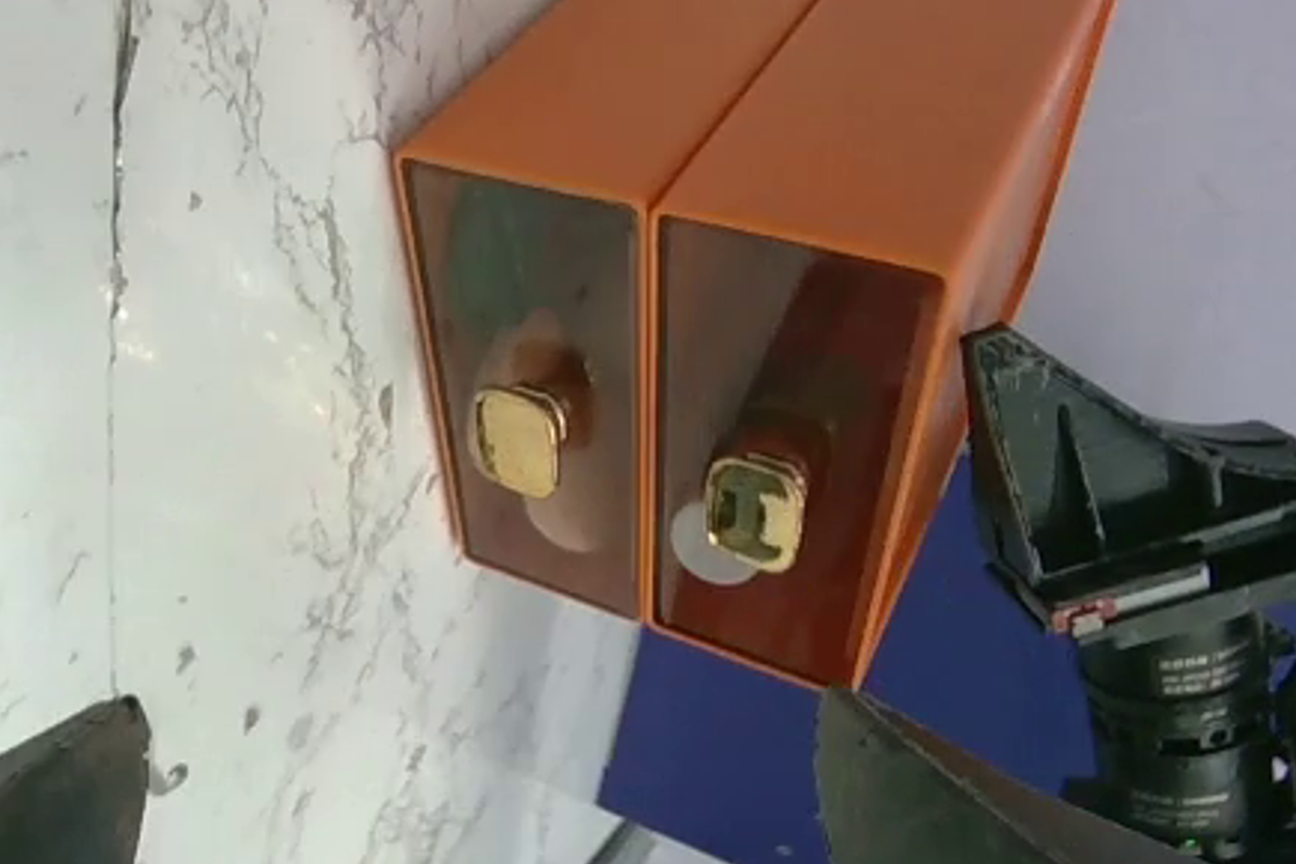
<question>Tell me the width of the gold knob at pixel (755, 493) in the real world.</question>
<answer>around 2.7 cm</answer>
